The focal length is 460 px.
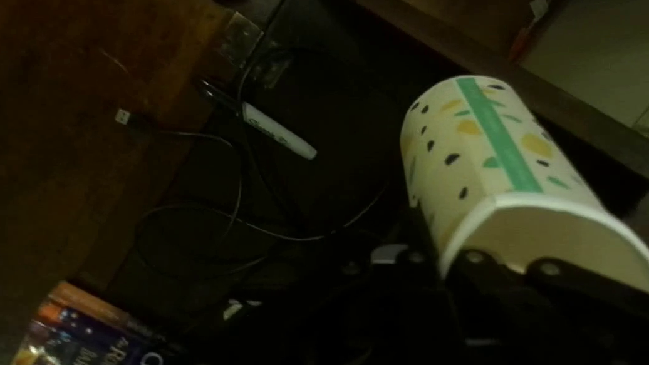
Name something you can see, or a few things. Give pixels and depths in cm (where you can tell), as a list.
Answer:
- USB cable (238,220)
- white marker (279,130): 46.0 cm

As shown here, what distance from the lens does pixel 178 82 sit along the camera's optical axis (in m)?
0.457

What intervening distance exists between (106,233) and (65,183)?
6.6cm

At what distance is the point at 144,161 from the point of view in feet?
1.577

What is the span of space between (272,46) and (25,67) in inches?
9.42

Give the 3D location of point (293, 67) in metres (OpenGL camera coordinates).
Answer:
(-0.030, 0.112, -0.450)

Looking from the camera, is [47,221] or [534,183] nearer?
[534,183]

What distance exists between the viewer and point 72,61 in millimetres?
452

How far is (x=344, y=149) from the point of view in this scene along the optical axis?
475 mm

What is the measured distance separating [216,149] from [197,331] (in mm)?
215

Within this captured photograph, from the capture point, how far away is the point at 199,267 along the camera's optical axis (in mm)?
518

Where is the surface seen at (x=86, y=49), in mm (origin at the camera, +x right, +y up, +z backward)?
(-227, 127, -449)

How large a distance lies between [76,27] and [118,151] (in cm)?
12.3

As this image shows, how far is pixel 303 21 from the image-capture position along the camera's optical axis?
43.8cm

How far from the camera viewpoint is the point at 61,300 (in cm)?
49.9

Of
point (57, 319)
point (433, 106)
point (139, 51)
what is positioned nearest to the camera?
point (433, 106)

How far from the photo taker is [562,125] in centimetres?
24.7
